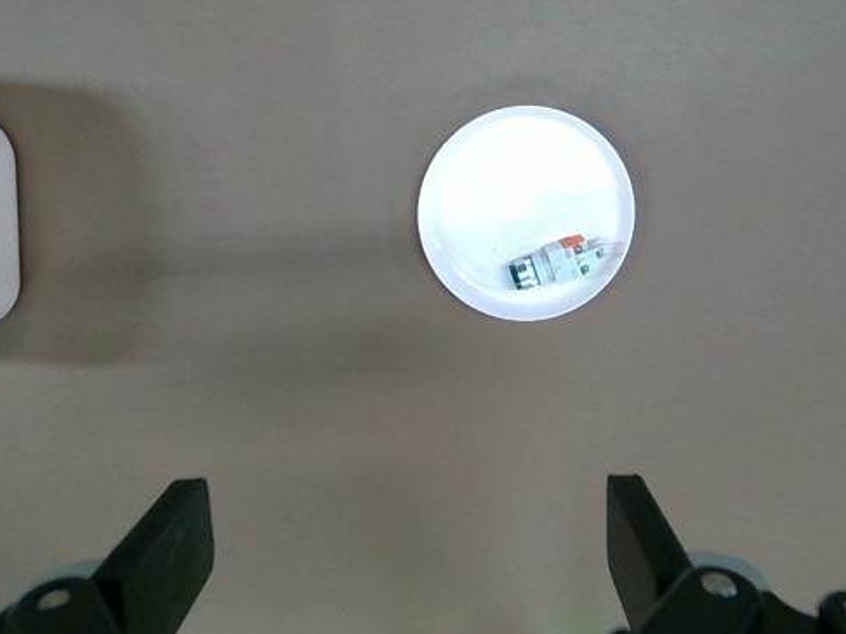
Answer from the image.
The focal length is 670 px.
- hand-frame displacement to the pink plate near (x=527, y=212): 78 mm to the right, 38 mm up and 426 mm forward
